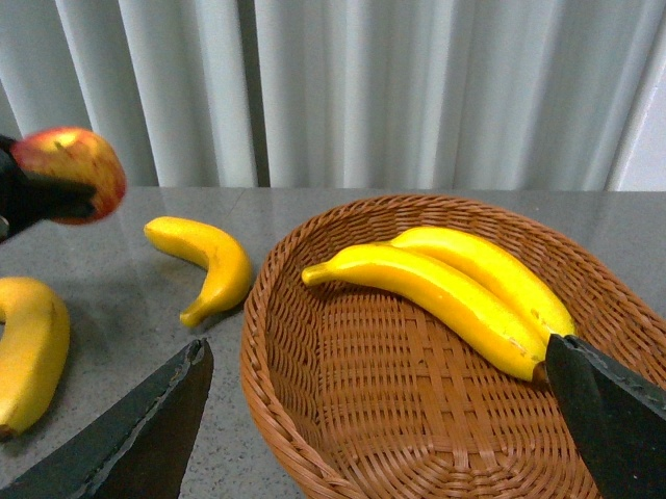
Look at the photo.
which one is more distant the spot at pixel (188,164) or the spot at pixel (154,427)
spot at pixel (188,164)
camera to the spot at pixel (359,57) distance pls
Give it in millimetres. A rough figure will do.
548
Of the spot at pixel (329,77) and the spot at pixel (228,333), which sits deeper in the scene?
spot at pixel (329,77)
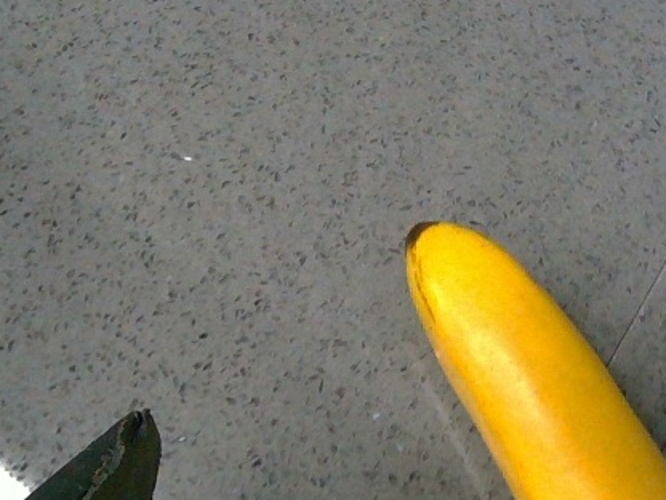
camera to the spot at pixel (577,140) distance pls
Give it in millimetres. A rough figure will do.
227
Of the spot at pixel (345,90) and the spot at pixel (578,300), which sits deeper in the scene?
spot at pixel (345,90)
